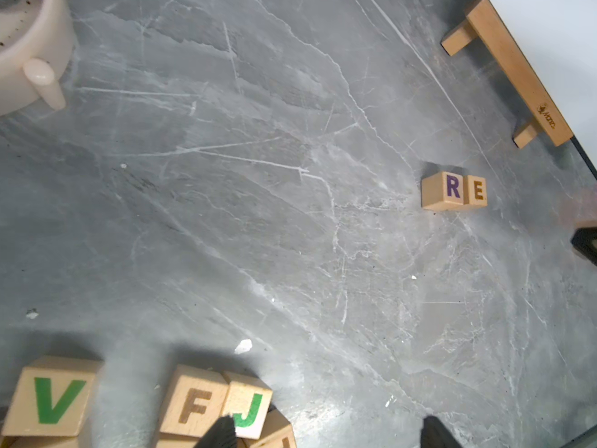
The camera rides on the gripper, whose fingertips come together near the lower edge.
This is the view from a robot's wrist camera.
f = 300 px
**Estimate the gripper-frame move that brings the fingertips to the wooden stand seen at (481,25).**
15.7cm to the right, 15.1cm up, 32.7cm forward

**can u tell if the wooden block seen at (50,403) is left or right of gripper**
Left

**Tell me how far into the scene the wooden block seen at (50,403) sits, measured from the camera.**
14.6cm

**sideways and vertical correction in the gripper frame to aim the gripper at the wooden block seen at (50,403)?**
13.6cm to the left, 3.6cm down

